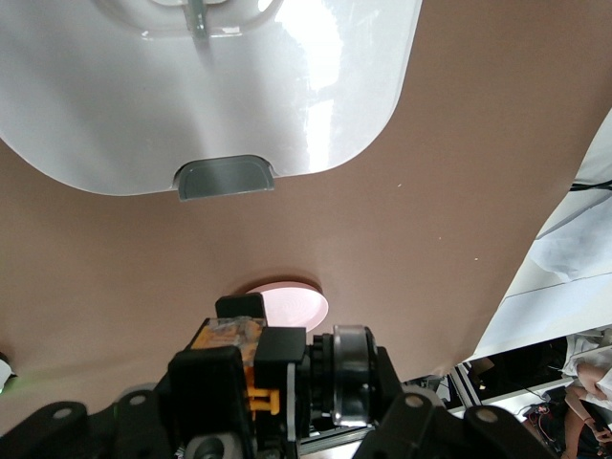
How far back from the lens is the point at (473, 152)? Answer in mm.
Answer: approximately 491 millimetres
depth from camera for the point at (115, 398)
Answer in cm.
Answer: approximately 80.4 centimetres
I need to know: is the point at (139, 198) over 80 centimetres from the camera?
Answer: no
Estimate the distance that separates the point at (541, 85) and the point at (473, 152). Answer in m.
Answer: approximately 0.104 metres
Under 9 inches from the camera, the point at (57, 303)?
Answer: no
